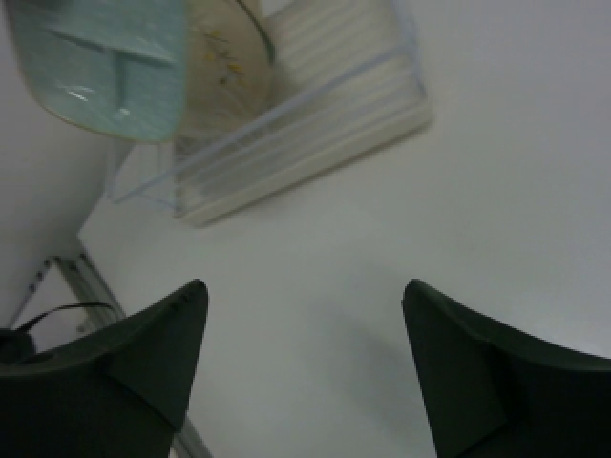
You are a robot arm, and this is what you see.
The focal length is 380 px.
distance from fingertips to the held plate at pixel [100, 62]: 26.9 cm
